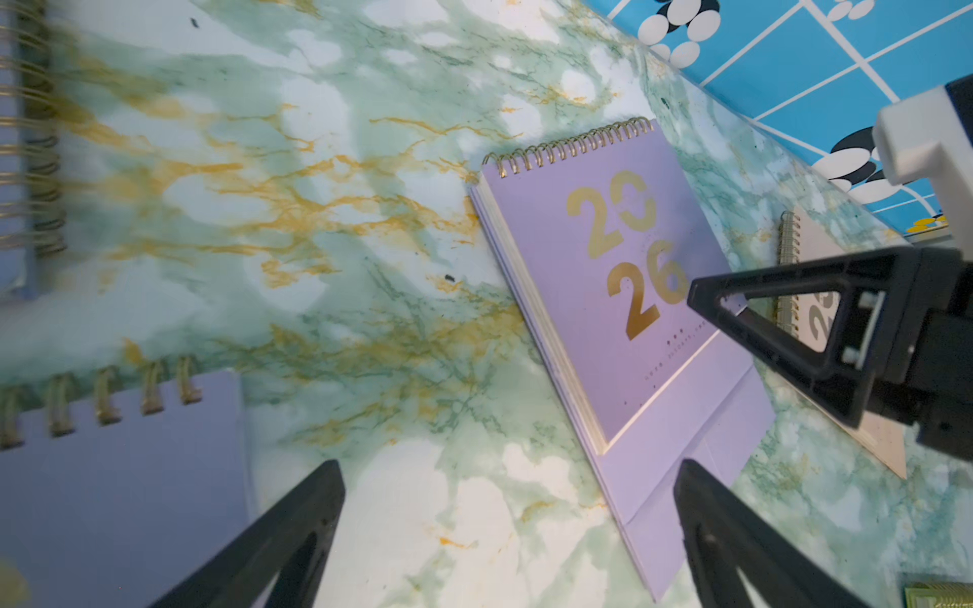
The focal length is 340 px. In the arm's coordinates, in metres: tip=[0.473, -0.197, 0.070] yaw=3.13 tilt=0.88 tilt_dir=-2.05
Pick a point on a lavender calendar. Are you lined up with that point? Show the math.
Lavender calendar: pixel (596, 224)
Going straight down, the gripper lands at: (439, 450)
Offset right in the picture ≈ 0.085 m
Offset up in the picture ≈ 0.110 m
Picture right, in the arm's axes = (cos(yaw), sin(yaw)) = (cos(3.13), sin(3.13)) = (-1.000, 0.012)
Picture up, in the arm's axes = (-sin(yaw), cos(yaw)) = (-0.012, -1.000)
Move = offset right * picture right + offset up * picture up = 0.085 * (-1.000, 0.012) + 0.110 * (-0.012, -1.000) = (-0.086, -0.109) m
Target = tip + move = (0.473, -0.197) + (-0.086, -0.109) = (0.387, -0.306) m
Distance to move = sqrt((-0.086)^2 + (-0.109)^2) = 0.139 m
Lined up (within 0.02 m)? 0.139 >= 0.02, so no
